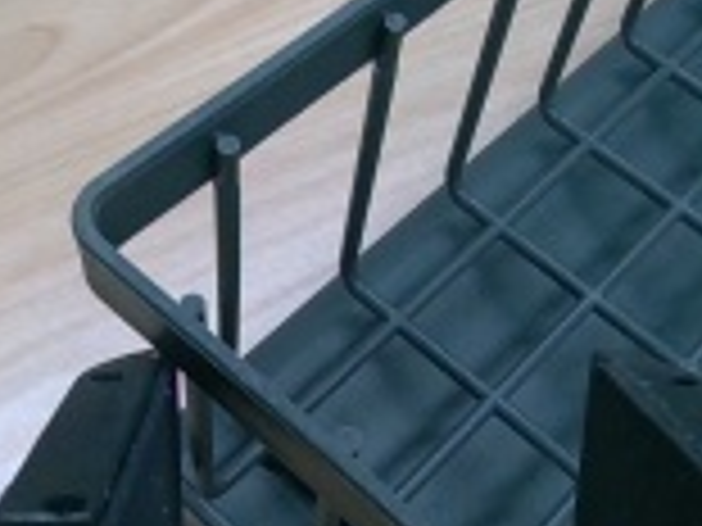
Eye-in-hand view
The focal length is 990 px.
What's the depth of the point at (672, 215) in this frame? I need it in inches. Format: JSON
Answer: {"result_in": 7.8}
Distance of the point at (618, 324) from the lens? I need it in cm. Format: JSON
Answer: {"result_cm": 18.4}
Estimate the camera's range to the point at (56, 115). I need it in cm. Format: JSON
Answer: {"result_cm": 23.9}
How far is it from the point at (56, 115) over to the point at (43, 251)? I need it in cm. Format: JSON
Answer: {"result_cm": 3.9}
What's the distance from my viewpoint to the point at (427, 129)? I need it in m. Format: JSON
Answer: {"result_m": 0.248}
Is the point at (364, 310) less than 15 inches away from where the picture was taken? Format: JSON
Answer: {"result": true}
